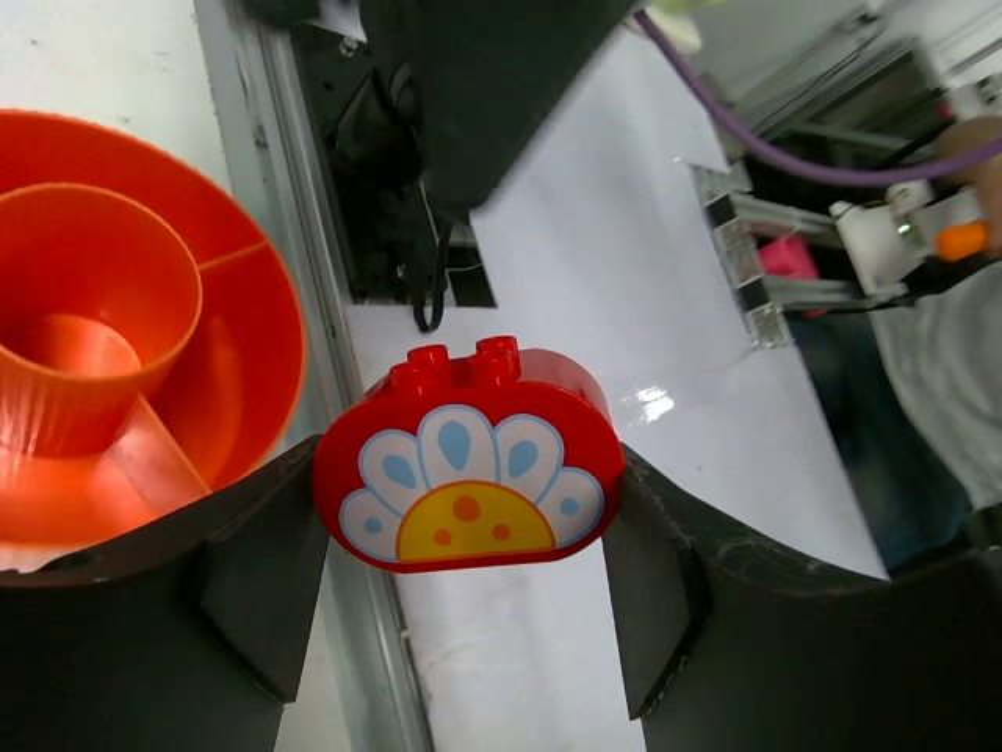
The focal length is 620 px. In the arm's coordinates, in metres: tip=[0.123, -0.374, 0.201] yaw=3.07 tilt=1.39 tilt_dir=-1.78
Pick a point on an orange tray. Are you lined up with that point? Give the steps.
Orange tray: at (154, 337)
Spot straight below the gripper: (467, 451)
Error right in the picture ≈ -0.065 m
Error up in the picture ≈ 0.071 m
Picture right, in the arm's axes = (cos(yaw), sin(yaw)) = (cos(3.07), sin(3.07)) = (-0.997, 0.072)
Picture up, in the arm's axes = (-sin(yaw), cos(yaw)) = (-0.072, -0.997)
Move = error right × picture right + error up × picture up = -0.065 × (-0.997, 0.072) + 0.071 × (-0.072, -0.997) = (0.060, -0.075) m
Target = tip + move = (0.123, -0.374) + (0.060, -0.075) = (0.183, -0.449) m
Length of the move = √(0.060² + (-0.075)²) = 0.096 m
Lined up (within 0.02 m)? 0.096 ≥ 0.02, so no
